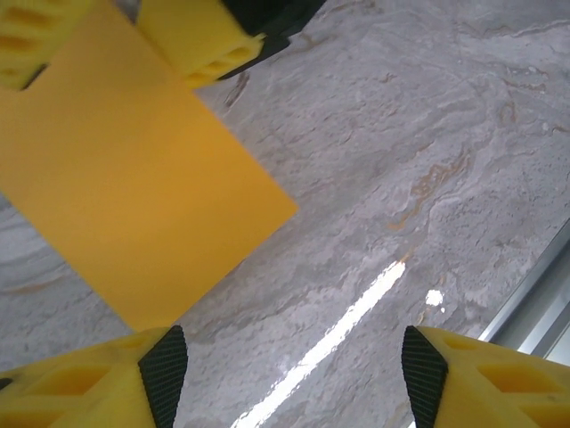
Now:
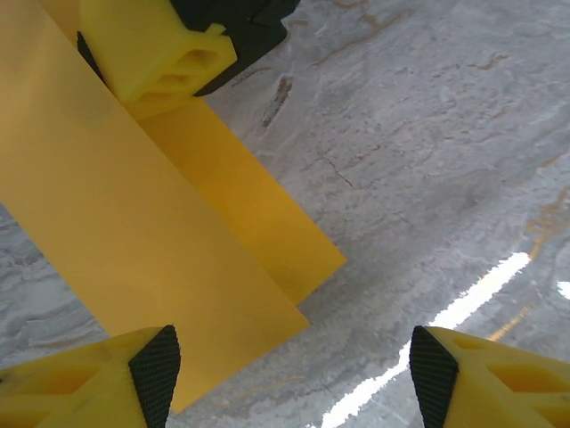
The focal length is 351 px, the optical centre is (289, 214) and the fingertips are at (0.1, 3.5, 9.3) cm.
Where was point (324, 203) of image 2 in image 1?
[275, 168]
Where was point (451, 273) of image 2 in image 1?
[366, 222]
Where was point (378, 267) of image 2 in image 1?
[315, 217]
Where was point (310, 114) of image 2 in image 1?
[264, 100]
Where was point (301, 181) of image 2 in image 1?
[257, 151]
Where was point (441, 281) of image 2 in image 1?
[359, 227]
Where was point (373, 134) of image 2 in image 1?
[310, 119]
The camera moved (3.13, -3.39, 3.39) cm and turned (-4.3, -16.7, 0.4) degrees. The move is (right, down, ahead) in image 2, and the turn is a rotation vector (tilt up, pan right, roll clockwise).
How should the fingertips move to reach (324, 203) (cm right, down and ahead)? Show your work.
Match in image 1: (275, 168)
Lens distortion: small
Corrected for the turn = (275, 168) rotated by (4.3, 16.7, -0.4) degrees = (379, 139)
Shift in y = 139 - 203 = -64 px
Pixels from centre = 139 - 214 = -75 px
Depth = (focal length * move down - pixels from centre * move ahead) / shift = (351 * (-3.39) - (-75) * 3.39) / (-64) = (-1189.89 - (-254.25)) / (-64) = -935.64 / (-64) = 14.6 cm
Right of the camera = (x - centre x) * depth / focal length = (324 - 289) * 14.6 / 351 = 1.5 cm
Down from the camera = (y - centre y) * depth / focal length = (203 - 214) * 14.6 / 351 = -0.5 cm
From the fingertips = (right, down, depth) - fingertips = (1.5, -0.5, 14.6) - (0.1, 3.5, 9.3) = (1.4, -4.0, 5.3) cm
Would closing now pinch that exact spot? no
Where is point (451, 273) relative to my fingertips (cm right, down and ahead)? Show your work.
Match in image 1: (366, 222)
Lens distortion: small
Corrected for the turn = (366, 222) rotated by (4.3, 16.7, -0.4) degrees = (484, 194)
Shift in y = 194 - 273 = -79 px
Pixels from centre = 194 - 214 = -20 px
Depth = (focal length * move down - pixels from centre * move ahead) / shift = (351 * (-3.39) - (-20) * 3.39) / (-79) = (-1189.89 - (-67.8)) / (-79) = -1122.09 / (-79) = 14.2 cm
Right of the camera = (x - centre x) * depth / focal length = (451 - 289) * 14.2 / 351 = 6.6 cm
Down from the camera = (y - centre y) * depth / focal length = (273 - 214) * 14.2 / 351 = 2.4 cm
From the fingertips = (right, down, depth) - fingertips = (6.6, 2.4, 14.2) - (0.1, 3.5, 9.3) = (6.5, -1.1, 4.9) cm
Would closing now pinch that exact spot? no
